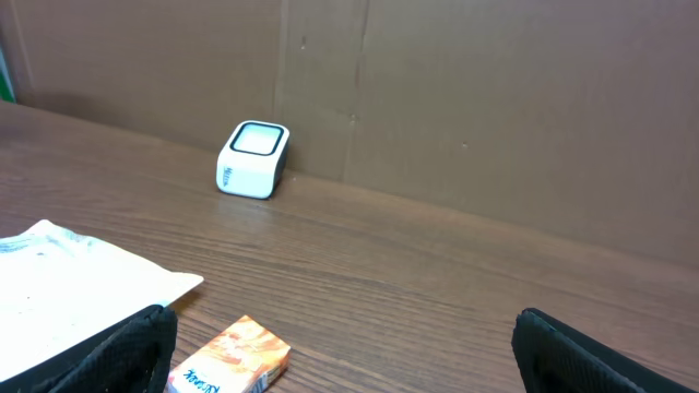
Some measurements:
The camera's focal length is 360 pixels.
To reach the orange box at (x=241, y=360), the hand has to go left.
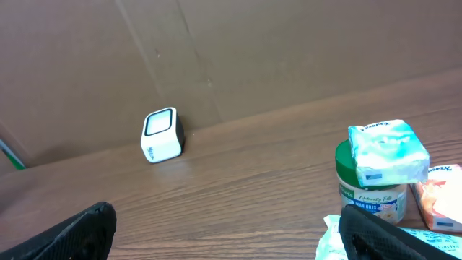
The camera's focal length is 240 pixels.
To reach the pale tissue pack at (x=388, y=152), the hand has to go right.
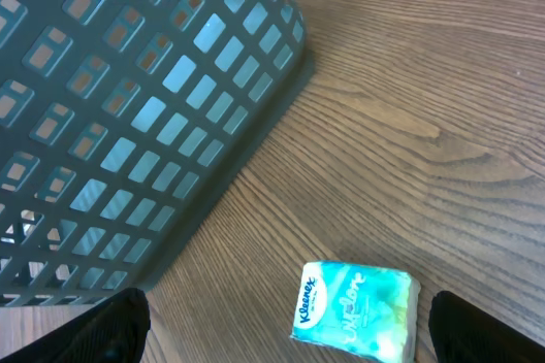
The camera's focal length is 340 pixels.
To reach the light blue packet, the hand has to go right.
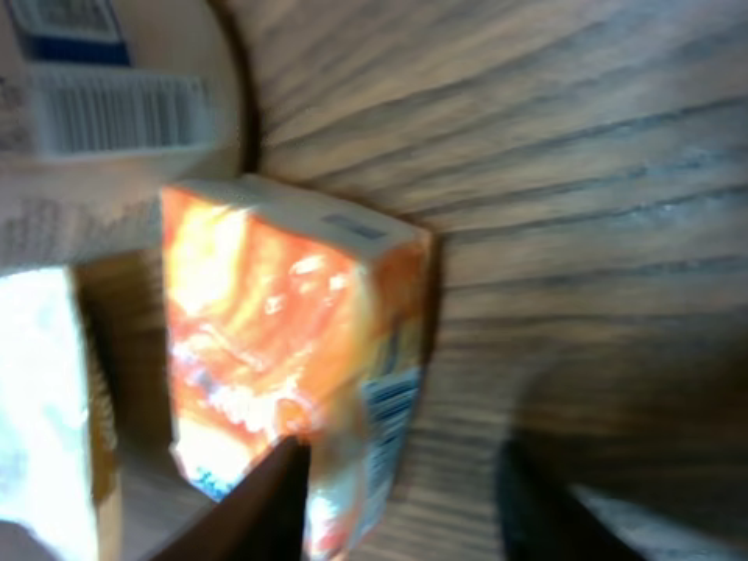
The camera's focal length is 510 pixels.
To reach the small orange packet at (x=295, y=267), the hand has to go left.
